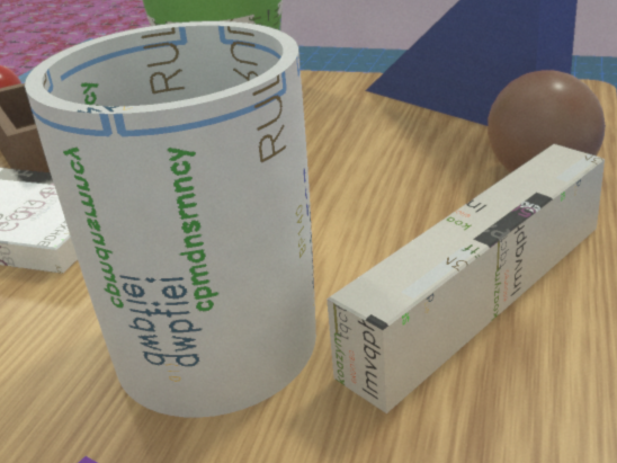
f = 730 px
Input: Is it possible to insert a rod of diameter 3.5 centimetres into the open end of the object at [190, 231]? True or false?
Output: True
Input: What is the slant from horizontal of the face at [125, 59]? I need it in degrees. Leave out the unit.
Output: 90
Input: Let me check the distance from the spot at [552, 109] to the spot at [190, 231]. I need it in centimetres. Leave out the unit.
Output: 19.6
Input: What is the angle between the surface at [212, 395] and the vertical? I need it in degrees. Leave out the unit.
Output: 3
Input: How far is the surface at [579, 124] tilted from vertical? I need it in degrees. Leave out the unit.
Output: 26
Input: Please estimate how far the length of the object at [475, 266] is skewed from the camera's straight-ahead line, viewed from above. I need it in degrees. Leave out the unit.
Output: 50
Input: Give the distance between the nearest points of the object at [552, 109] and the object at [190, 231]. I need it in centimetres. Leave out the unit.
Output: 12.3
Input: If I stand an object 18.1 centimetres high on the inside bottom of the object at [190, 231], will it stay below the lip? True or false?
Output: False
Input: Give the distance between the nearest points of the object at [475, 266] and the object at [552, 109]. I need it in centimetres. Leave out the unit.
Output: 0.7
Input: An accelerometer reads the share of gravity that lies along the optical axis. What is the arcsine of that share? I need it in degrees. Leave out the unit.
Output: 32
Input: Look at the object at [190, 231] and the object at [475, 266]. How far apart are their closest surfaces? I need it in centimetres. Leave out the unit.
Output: 1.1
